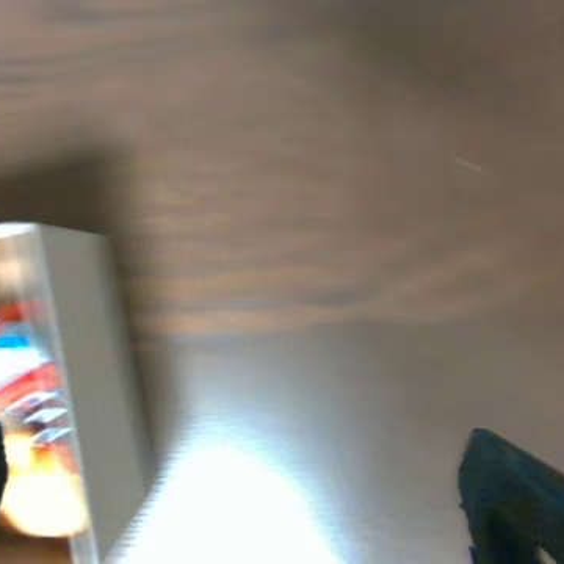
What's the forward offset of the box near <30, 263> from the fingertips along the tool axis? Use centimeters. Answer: 16.2cm
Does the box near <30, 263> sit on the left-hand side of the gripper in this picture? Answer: yep
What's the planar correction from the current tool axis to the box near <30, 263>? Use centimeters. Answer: 9.9cm to the left, 2.7cm down
